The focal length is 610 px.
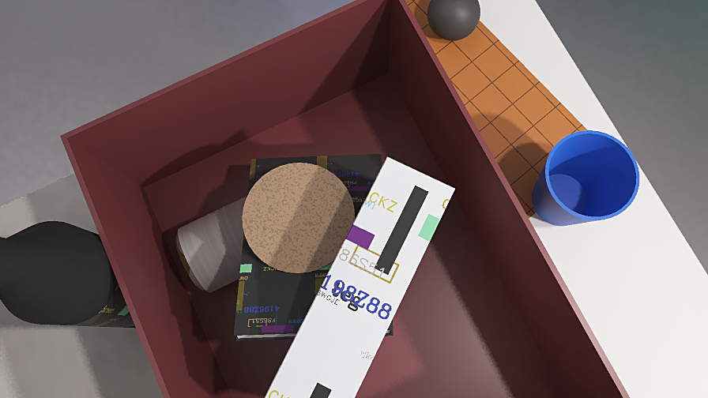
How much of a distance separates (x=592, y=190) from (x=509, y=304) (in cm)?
14.3

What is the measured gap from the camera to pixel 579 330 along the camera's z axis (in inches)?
17.93

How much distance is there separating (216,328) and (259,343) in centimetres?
4.7

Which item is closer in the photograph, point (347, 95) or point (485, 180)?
point (485, 180)

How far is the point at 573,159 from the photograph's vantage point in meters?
0.60

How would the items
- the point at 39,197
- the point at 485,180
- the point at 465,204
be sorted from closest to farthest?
the point at 485,180
the point at 465,204
the point at 39,197

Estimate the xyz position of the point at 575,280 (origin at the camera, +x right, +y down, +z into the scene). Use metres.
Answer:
(0.224, 0.083, 0.619)

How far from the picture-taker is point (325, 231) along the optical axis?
514 millimetres

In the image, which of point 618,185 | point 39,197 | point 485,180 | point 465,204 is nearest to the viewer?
point 485,180

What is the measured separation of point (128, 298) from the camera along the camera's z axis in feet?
1.51

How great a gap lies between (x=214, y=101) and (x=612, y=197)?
37.9cm

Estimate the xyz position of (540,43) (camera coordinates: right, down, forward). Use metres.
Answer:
(0.206, -0.173, 0.677)

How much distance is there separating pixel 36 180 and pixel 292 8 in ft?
2.29

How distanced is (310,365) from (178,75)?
110.5cm

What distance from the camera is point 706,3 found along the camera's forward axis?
4.604 feet

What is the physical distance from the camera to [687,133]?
1.34m

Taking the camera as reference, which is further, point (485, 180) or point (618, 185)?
point (618, 185)

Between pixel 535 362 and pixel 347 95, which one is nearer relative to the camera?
pixel 535 362

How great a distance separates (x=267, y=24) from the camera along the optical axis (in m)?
1.43

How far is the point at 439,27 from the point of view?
644 millimetres

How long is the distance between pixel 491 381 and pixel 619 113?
0.95 meters

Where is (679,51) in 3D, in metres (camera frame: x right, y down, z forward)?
(0.733, -0.332, 1.380)

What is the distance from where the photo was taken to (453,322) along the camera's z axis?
2.004ft
